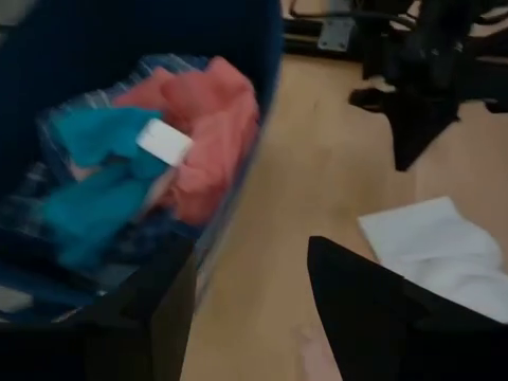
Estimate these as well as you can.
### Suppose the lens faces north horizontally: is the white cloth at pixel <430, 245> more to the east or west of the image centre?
east

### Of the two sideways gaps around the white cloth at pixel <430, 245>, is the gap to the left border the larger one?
yes

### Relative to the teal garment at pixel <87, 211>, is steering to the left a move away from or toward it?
toward

